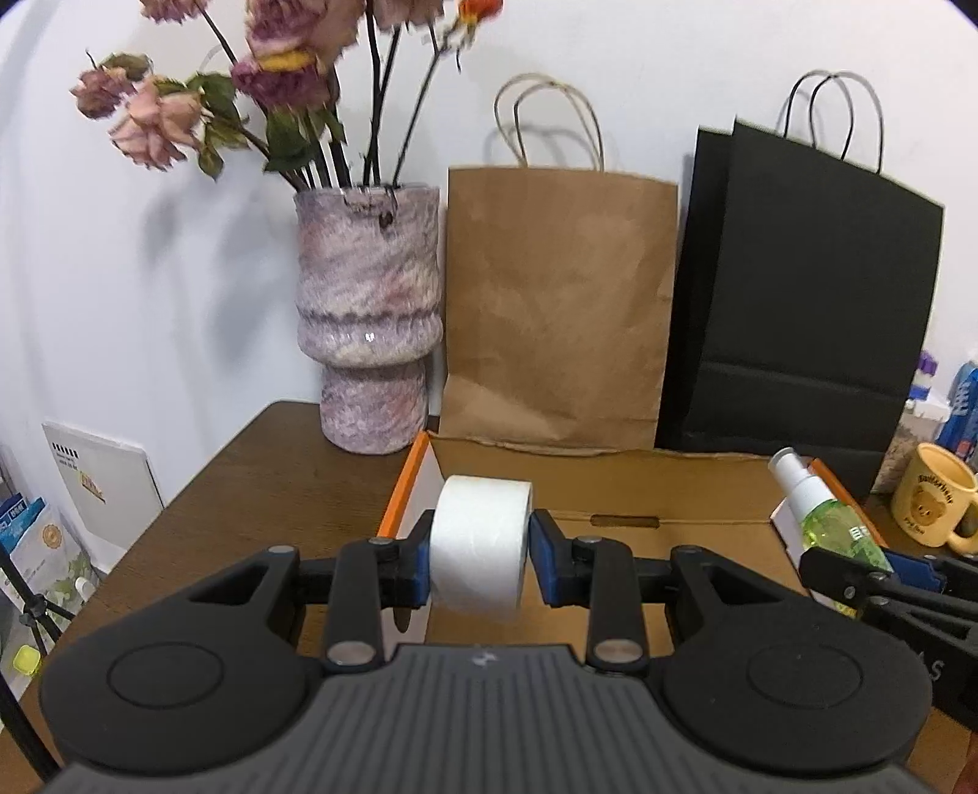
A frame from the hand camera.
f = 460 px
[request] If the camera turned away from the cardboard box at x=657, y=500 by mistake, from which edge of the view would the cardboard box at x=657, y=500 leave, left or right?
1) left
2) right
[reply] 2
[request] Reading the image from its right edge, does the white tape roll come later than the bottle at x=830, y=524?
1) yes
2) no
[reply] 1
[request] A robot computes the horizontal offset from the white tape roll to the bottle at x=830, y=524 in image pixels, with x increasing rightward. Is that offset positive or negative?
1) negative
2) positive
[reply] 2
